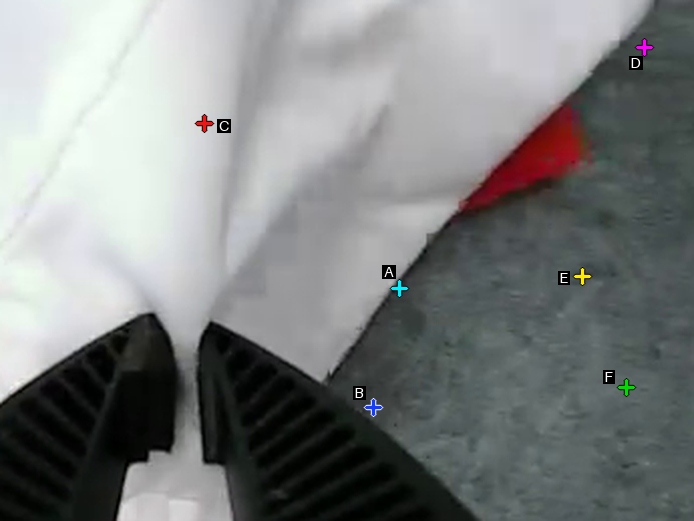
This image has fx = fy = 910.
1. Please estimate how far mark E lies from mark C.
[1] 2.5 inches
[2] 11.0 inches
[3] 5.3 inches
[3] 5.3 inches
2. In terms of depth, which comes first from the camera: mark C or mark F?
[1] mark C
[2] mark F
[1] mark C
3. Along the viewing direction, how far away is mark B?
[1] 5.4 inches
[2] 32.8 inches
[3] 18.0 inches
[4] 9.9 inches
[4] 9.9 inches
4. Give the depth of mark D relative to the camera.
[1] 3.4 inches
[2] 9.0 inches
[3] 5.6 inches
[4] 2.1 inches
[2] 9.0 inches
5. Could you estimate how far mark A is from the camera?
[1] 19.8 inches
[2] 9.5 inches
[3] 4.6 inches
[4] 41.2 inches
[2] 9.5 inches
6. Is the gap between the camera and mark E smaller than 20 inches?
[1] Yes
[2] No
[1] Yes
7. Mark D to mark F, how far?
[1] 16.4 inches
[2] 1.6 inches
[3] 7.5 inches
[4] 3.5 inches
[4] 3.5 inches
